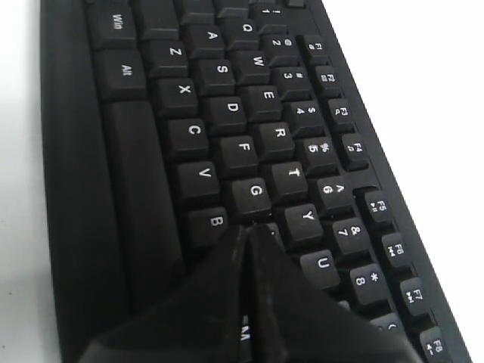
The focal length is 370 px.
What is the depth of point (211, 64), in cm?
16.1
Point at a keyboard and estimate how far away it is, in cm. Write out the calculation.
Location: (199, 117)
Opposite edges: (45, 181), (395, 181)
Size in the image = 395 − 45 = 350 px
Actual size ≈ 14.5 cm
Distance = focal length × actual size / size in the image = 370 × 14.5 / 350 = 15.3 cm
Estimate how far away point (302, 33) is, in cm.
19.3
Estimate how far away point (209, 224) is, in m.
0.132
